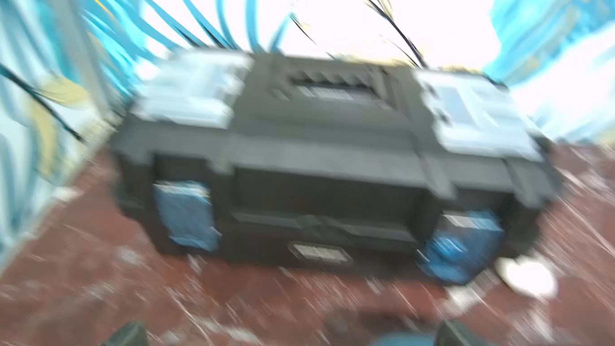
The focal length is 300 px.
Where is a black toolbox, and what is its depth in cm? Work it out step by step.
Pixel: (326, 165)
Edges: (111, 140), (559, 189)
Apparent size = sqrt((559 - 111)^2 + (189 - 140)^2) = 451 px
Physical size ≈ 37.4 cm
Distance = focal length * physical size / apparent size = 300 * 37.4 / 451 = 24.9 cm
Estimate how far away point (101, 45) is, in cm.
53.8
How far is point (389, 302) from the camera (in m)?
0.344
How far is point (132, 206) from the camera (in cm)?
28.3
